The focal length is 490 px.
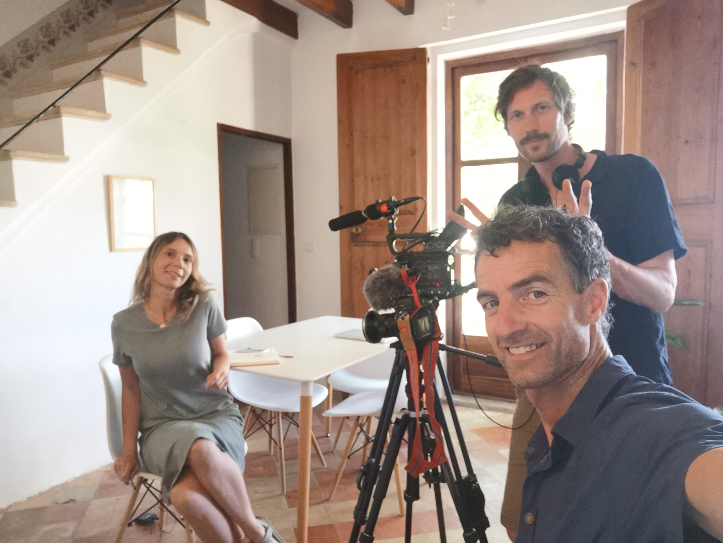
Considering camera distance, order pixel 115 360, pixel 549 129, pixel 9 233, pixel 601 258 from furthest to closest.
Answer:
pixel 9 233 > pixel 115 360 > pixel 549 129 > pixel 601 258

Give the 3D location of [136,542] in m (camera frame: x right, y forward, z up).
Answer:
(-0.99, 2.16, -1.19)

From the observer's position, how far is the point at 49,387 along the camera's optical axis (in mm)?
2654

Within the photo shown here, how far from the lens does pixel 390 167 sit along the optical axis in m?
3.83

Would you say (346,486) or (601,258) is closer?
(601,258)

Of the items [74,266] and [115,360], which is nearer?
[115,360]

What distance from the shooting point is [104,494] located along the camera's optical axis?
2.58 m

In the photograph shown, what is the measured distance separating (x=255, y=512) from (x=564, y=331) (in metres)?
2.06

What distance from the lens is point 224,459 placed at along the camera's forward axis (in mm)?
1853

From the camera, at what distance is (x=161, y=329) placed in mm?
2027

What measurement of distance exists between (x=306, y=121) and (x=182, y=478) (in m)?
3.19

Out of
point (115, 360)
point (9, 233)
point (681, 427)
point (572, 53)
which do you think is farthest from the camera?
point (572, 53)

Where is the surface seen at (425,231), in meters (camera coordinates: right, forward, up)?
(0.50, 3.80, 0.31)

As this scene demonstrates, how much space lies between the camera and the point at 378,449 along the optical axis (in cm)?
151

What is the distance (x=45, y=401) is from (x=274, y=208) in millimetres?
2361

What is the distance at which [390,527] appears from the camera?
7.34 feet

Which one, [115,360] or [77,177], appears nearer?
[115,360]

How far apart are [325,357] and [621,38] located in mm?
2931

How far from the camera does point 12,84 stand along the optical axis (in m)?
2.74

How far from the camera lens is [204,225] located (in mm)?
3574

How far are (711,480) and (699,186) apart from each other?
108 inches

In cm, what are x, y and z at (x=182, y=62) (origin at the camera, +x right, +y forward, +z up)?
(-121, 332, 141)

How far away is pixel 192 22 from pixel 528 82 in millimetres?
2834
